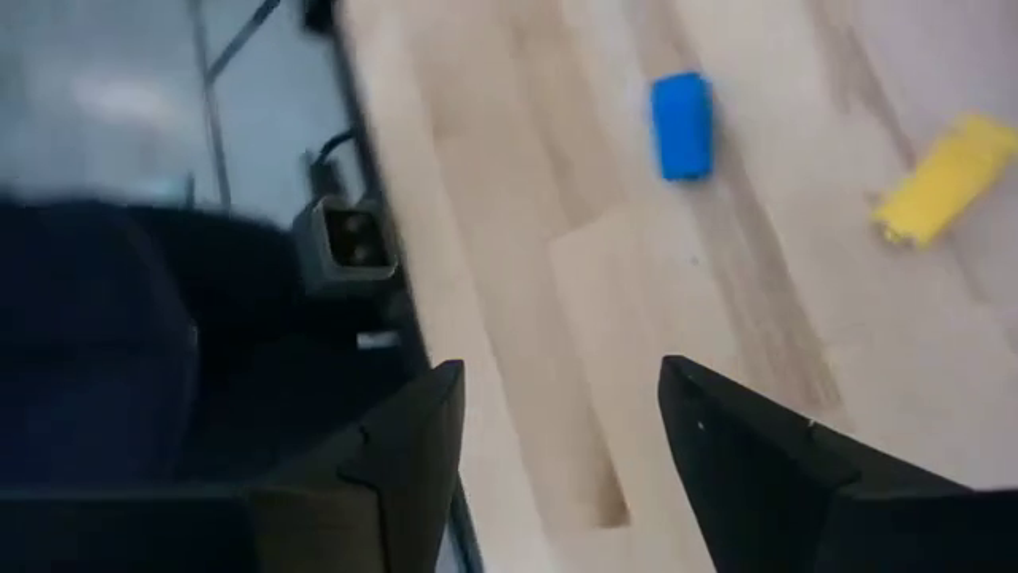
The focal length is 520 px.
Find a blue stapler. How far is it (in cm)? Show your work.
Pixel: (681, 123)
Endpoints: (679, 74), (685, 180)
Span in the image = √((685 − 679)² + (180 − 74)²) = 106 px
True span ≈ 3.9 cm
Distance from the camera = focal length × true span / span in the image = 520 × 3.9 / 106 = 19.1 cm
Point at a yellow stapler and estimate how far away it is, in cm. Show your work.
Pixel: (945, 180)
Endpoints: (924, 157), (971, 204)
Span in the image = √((971 − 924)² + (204 − 157)²) = 66 px
True span ≈ 1.8 cm
Distance from the camera = focal length × true span / span in the image = 520 × 1.8 / 66 = 14.2 cm
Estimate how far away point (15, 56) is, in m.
3.432
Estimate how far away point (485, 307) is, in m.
0.268
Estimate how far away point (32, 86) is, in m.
3.295
